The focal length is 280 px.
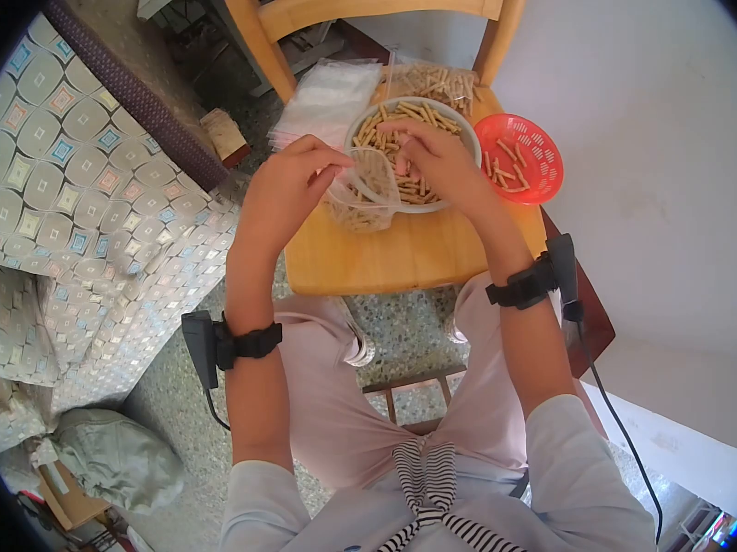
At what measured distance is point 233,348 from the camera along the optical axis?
0.233m

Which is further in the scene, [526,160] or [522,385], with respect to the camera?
[526,160]

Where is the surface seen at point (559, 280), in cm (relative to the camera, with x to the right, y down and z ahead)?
(19.3, 0.5, 24.1)

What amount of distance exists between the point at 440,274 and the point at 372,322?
0.471 m

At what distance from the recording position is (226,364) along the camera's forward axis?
23.1cm

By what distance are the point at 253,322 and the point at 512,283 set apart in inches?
9.71

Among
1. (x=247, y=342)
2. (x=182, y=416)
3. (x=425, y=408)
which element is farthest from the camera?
(x=182, y=416)

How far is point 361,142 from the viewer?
37.9 cm

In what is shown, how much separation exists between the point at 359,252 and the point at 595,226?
2.336 feet

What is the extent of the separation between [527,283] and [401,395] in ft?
2.255

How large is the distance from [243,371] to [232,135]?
42.7 centimetres

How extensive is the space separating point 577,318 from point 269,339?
324mm

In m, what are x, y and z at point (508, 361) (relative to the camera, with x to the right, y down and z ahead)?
(0.158, 0.098, 0.281)

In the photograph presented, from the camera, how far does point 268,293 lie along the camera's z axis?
26.4 cm

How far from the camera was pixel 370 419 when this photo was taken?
1.257 ft

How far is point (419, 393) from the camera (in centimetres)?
82.3

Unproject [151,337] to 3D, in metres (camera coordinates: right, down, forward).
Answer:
(-0.752, 0.212, 0.746)

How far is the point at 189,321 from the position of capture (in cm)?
21.1

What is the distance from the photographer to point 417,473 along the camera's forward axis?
0.309 meters

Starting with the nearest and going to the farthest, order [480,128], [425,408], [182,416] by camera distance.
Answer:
[480,128], [425,408], [182,416]

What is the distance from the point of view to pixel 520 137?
401mm
